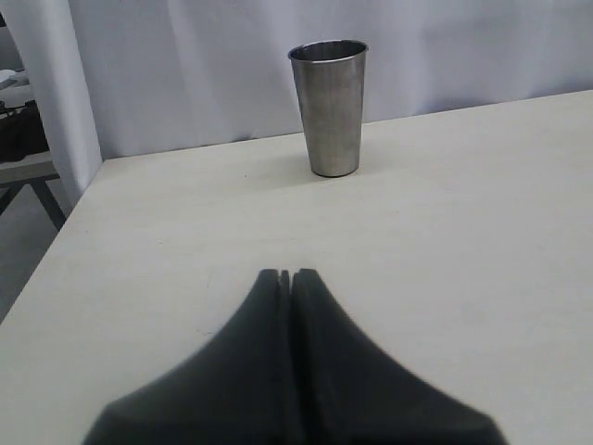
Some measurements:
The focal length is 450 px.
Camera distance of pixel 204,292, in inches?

16.0 inches.

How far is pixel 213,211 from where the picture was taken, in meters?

0.521 meters.

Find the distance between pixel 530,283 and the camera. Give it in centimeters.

36.5 centimeters.

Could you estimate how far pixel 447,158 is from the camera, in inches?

21.8 inches.

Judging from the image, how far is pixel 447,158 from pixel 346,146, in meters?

0.127 meters.

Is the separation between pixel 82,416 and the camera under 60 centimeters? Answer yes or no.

Yes.

